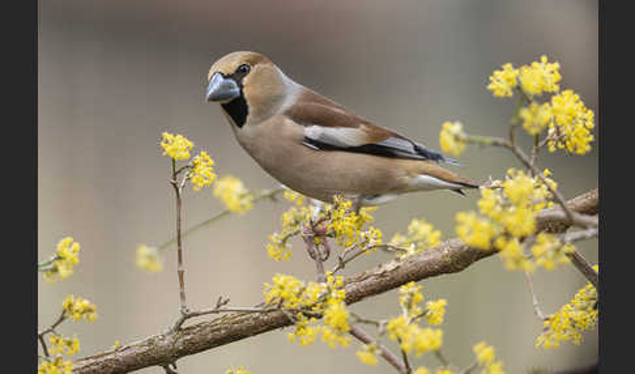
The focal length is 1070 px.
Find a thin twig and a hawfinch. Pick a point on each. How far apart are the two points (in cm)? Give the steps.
Thin twig: at (179, 239), depth: about 52.8 cm
Hawfinch: at (320, 137), depth: about 66.7 cm
Offset in the image plane: about 9.0 cm
Depth offset = 66.7 - 52.8 = 13.9 cm
Distance = sqrt(offset in the image plane^2 + depth offset^2) = sqrt(9.0^2 + 13.9^2) = 16.6 cm
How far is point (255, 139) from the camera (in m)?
0.66
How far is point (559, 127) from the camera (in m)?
0.51
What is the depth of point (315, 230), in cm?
59.8
